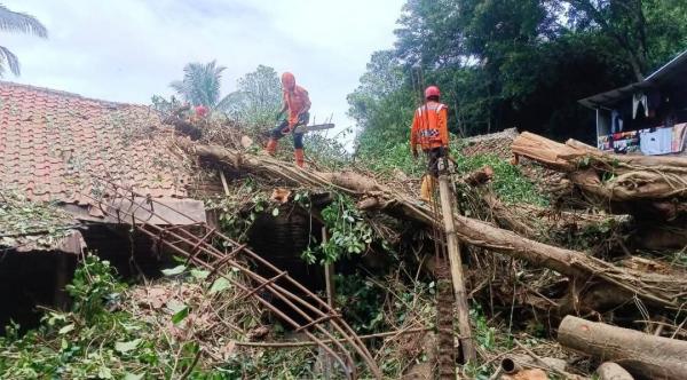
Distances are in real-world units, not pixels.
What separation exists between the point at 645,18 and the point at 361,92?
11.6 metres

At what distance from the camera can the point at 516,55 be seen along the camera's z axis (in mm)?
17078

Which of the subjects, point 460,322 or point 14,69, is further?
point 14,69

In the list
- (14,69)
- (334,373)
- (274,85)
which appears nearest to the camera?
(334,373)

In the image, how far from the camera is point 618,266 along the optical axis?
552 centimetres

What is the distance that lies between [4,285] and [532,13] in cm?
1673

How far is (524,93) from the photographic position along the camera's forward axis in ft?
59.3

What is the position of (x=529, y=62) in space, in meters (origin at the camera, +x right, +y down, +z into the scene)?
(6.28, -4.31, 17.62)

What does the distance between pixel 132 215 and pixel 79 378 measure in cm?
155

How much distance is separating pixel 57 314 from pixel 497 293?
14.7ft

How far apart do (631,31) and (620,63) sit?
106 centimetres

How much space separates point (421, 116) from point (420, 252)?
1.62 m

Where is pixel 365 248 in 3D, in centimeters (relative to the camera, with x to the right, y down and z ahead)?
(26, 69, 614)

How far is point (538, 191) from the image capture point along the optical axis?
9.98 meters

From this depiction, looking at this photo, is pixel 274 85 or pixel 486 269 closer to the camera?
pixel 486 269

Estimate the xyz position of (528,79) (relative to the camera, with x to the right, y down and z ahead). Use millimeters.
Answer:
(6260, -3740, 17688)

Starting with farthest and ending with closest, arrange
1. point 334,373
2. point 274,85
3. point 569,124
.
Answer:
point 274,85 > point 569,124 > point 334,373

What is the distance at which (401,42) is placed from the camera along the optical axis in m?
20.9

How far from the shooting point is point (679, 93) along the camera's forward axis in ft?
41.8

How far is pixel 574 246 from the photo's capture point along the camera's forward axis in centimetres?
645

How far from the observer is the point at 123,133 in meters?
8.28

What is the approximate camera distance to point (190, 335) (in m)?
3.92

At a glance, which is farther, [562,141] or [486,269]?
[562,141]
